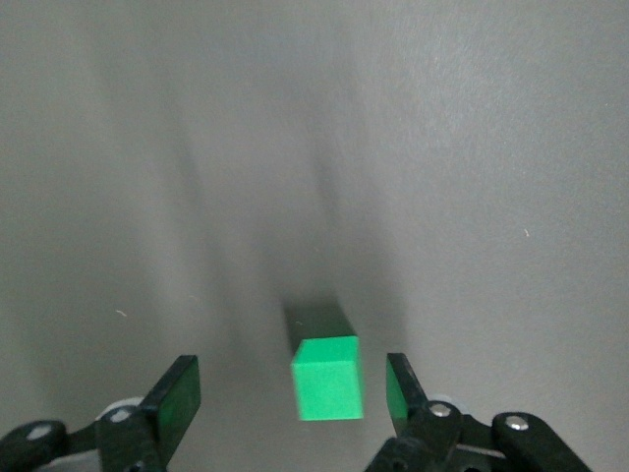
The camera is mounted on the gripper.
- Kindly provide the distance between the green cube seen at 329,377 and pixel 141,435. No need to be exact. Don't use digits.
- Thirteen centimetres.
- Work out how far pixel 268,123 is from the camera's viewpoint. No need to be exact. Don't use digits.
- Twenty-two centimetres.
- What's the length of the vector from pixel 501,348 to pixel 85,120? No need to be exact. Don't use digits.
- Twenty-nine centimetres.
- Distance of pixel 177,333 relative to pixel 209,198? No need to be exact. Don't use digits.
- Nine centimetres.
